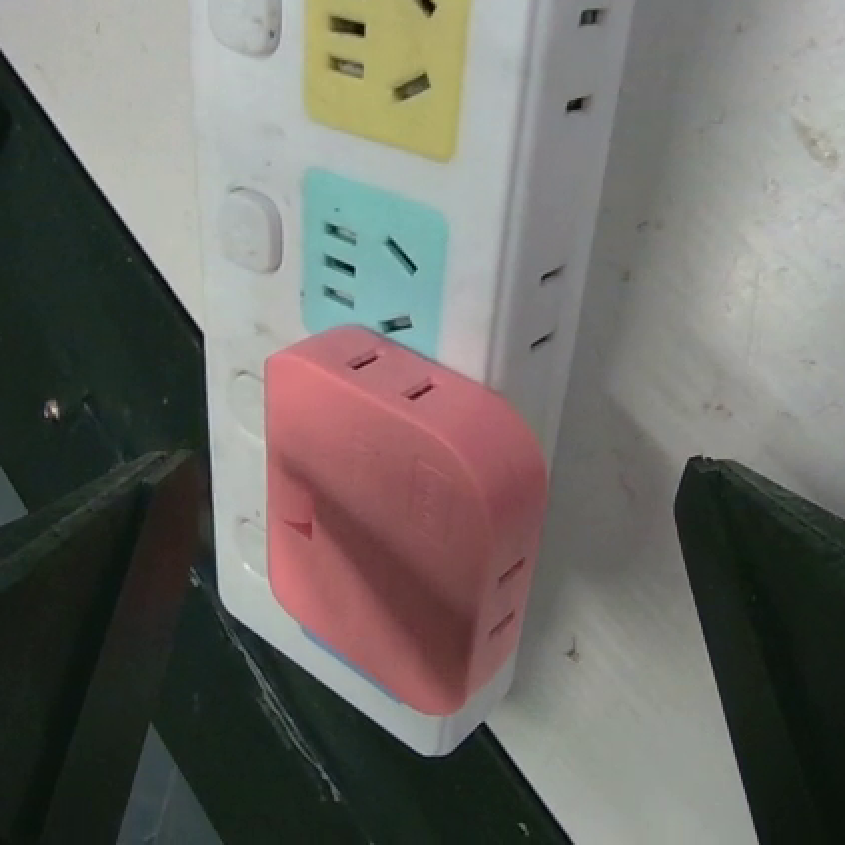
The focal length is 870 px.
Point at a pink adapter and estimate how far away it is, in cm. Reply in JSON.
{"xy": [404, 454], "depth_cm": 14.4}
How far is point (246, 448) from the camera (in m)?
0.198
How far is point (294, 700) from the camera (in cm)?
26.8
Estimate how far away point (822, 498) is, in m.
0.167
